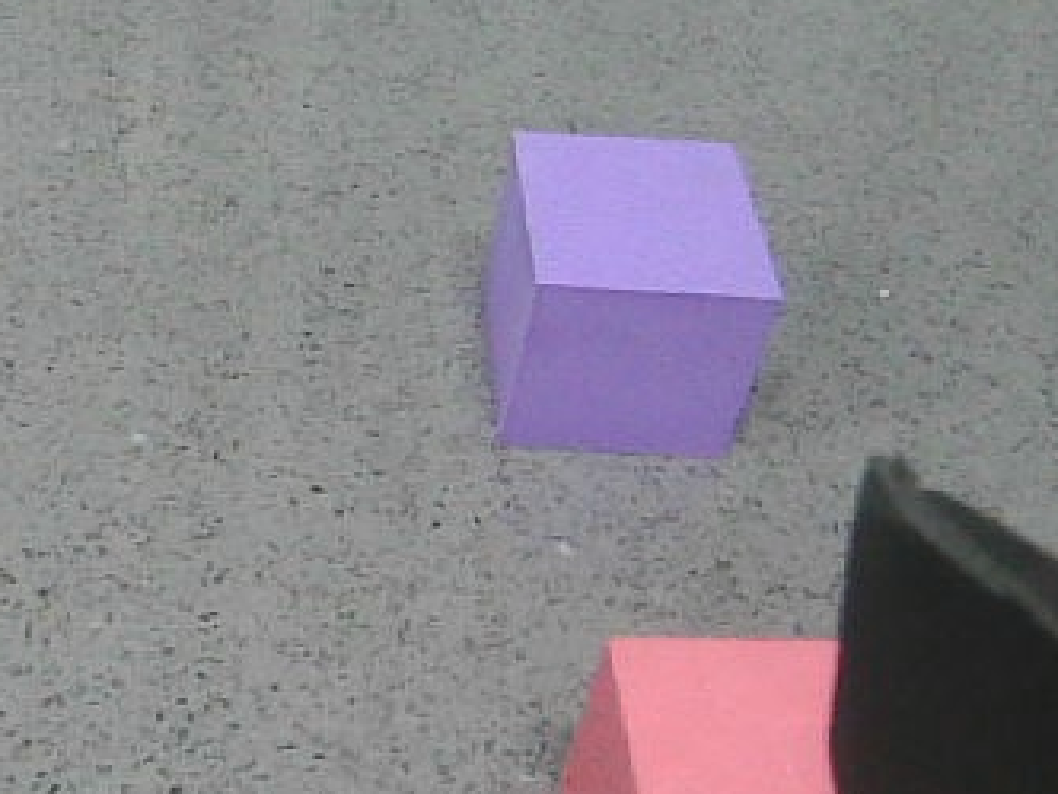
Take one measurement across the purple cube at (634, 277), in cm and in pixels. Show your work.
Actual span ≈ 8.2 cm
Edges: (623, 452), (643, 143)
Span in pixels = sqrt((643 - 623)^2 + (452 - 143)^2) = 310 px
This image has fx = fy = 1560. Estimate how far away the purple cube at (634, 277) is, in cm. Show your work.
Depth = focal length * actual span / span in pixels = 1560 * 8.2 / 310 = 41.3 cm
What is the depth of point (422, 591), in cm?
37.7
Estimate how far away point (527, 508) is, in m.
0.398
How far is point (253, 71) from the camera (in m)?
0.532
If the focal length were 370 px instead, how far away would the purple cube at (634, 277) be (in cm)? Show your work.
Depth = focal length * actual span / span in pixels = 370 * 8.2 / 310 = 9.8 cm
